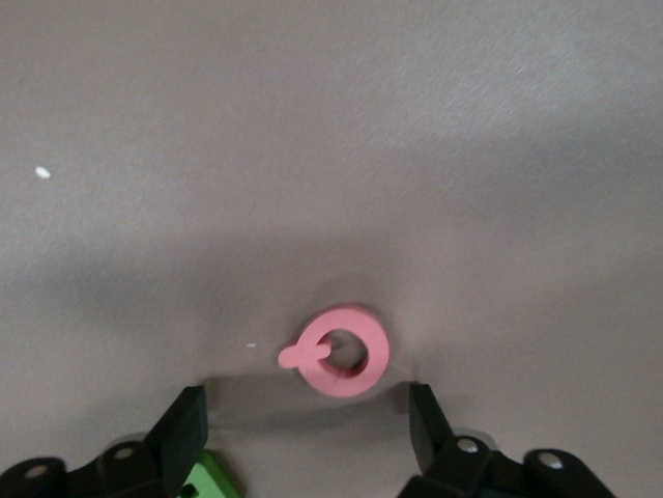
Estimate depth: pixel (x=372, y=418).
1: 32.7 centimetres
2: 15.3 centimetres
2: 15.3 centimetres

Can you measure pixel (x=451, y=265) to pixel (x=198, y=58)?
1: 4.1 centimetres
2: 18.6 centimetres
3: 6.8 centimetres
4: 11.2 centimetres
4: 11.2 centimetres

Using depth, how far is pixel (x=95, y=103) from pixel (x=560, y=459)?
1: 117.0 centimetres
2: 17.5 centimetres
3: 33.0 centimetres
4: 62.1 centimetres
2: 17.5 centimetres

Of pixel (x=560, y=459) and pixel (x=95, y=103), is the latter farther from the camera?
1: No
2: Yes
2: Yes

